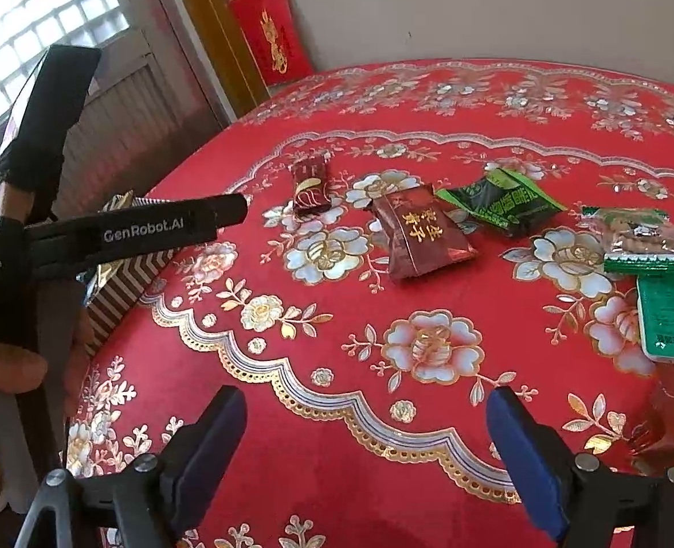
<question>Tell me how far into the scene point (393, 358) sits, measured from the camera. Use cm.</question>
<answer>about 17.2 centimeters</answer>
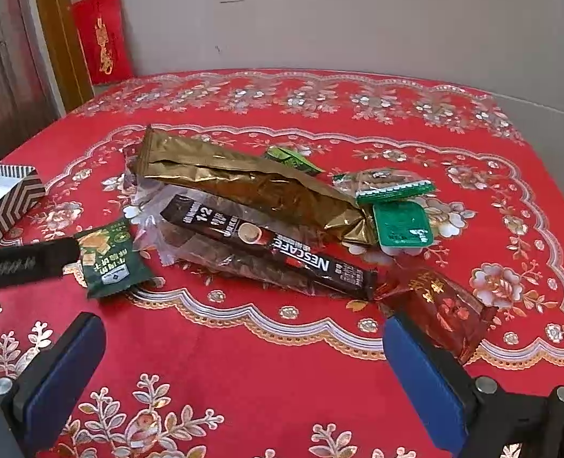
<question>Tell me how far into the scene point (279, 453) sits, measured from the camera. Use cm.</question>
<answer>about 13.8 centimeters</answer>
